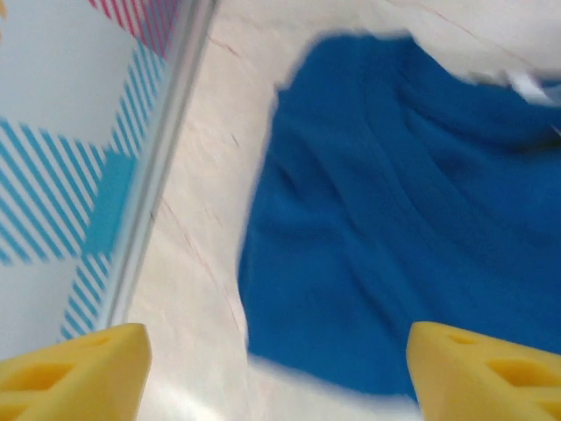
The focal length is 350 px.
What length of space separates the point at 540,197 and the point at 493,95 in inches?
2.05

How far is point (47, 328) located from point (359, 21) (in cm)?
29.9

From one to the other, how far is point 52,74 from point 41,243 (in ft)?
0.365

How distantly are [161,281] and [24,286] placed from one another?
0.314 ft

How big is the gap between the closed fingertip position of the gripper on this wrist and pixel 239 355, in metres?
0.124

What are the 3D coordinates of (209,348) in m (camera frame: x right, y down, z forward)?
(-0.041, 0.084, 0.211)

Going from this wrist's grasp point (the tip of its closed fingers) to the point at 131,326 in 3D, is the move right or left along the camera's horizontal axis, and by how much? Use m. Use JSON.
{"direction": "left", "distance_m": 0.037}

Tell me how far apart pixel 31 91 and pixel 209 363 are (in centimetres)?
19.4

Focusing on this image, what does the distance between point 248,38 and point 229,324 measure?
17.7 centimetres

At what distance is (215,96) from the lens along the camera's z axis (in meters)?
0.220

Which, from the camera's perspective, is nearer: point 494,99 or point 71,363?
point 71,363

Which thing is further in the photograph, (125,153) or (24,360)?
(125,153)

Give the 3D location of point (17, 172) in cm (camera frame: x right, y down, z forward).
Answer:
(-15.7, -2.4, 20.7)

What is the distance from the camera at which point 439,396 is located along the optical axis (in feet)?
0.253

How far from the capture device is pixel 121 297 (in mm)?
242

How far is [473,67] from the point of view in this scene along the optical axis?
0.566ft

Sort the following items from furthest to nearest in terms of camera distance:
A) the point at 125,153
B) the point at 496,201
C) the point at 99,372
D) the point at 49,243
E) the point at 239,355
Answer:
the point at 125,153
the point at 49,243
the point at 239,355
the point at 496,201
the point at 99,372

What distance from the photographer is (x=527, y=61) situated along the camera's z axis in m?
0.165

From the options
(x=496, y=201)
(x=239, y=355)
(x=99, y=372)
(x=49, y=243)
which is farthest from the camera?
(x=49, y=243)

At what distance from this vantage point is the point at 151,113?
28.1 centimetres

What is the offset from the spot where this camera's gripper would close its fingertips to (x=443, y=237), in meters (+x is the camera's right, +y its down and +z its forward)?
(0.080, -0.023, 0.071)

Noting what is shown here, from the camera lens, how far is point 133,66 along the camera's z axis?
26.5cm

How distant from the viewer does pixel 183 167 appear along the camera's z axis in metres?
0.224

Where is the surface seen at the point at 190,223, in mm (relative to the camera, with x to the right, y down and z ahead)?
(-54, 7, 220)

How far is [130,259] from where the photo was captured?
0.247m

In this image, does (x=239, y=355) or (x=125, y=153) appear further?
(x=125, y=153)

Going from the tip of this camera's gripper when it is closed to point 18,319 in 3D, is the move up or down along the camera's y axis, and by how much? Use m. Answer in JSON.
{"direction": "down", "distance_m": 0.038}
